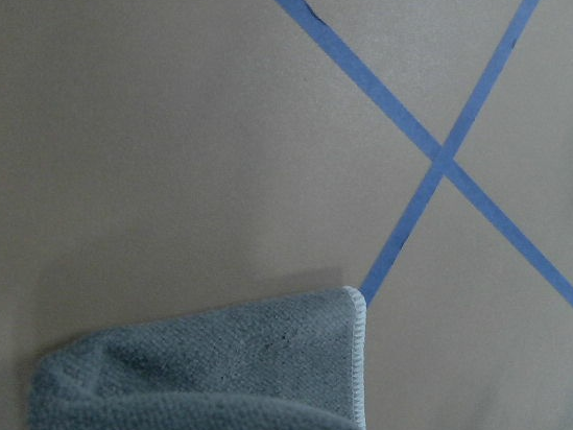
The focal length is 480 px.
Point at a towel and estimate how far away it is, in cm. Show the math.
Location: (198, 376)
Edge pixels: (33, 377), (363, 377)
Size in pixels = 363 − 33 = 330 px
True size ≈ 13.0 cm
Distance = focal length × true size ÷ size in pixels = 480 × 13.0 ÷ 330 = 18.9 cm
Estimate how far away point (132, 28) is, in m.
0.175
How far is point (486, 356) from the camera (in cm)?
27.9
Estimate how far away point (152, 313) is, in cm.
18.4
